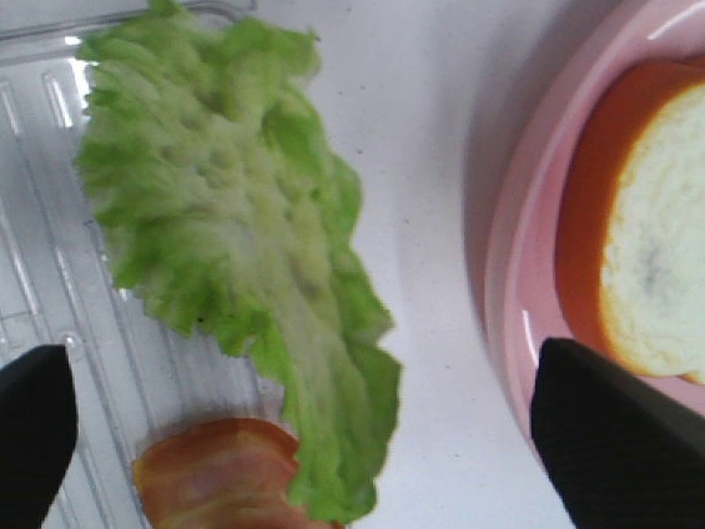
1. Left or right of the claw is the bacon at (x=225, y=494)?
Left, that's it.
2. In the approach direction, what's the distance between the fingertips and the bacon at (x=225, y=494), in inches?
2.1 in along the approach axis.
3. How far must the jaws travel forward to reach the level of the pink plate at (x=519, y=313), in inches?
Approximately 2.5 in.
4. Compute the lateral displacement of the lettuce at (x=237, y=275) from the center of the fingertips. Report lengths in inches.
I'd say 0.7 in left.
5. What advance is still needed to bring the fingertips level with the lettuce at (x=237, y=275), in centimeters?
Looks like 4.6 cm.
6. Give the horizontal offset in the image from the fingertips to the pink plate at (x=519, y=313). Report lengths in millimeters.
Roughly 67 mm right for the pink plate at (x=519, y=313).
